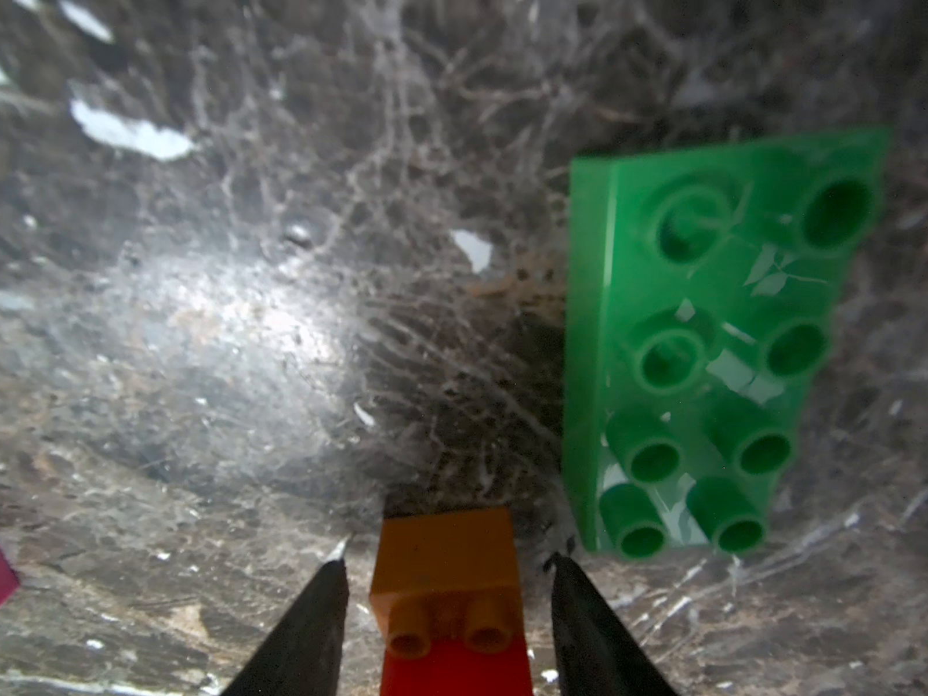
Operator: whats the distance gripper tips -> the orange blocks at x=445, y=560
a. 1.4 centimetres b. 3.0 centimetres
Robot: a
